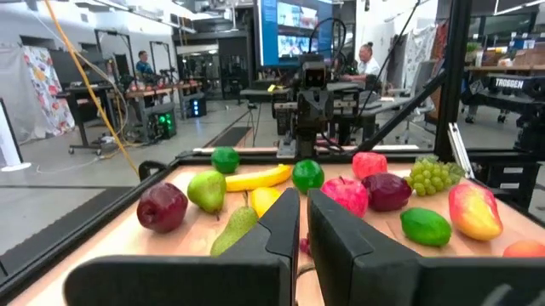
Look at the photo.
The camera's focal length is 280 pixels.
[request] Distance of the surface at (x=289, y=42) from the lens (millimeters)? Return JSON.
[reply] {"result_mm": 1526}
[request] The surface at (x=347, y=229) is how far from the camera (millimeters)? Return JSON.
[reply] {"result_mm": 70}
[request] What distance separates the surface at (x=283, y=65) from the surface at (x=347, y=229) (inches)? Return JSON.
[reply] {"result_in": 60.8}
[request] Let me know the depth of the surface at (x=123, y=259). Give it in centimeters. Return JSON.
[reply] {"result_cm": 3.6}
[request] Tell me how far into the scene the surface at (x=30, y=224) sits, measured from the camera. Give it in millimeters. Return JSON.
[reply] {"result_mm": 2137}
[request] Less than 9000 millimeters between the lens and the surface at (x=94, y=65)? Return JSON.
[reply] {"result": true}
